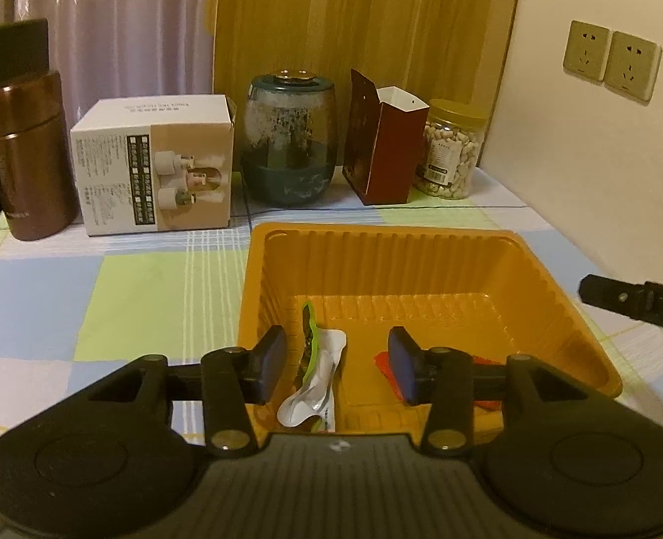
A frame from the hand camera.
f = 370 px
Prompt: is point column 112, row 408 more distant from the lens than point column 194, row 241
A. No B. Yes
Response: A. No

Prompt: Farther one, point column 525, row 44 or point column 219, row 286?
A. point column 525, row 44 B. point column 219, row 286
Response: A. point column 525, row 44

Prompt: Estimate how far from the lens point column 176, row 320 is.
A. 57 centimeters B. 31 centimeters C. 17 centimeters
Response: B. 31 centimeters

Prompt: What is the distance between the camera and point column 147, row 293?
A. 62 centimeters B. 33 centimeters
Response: B. 33 centimeters

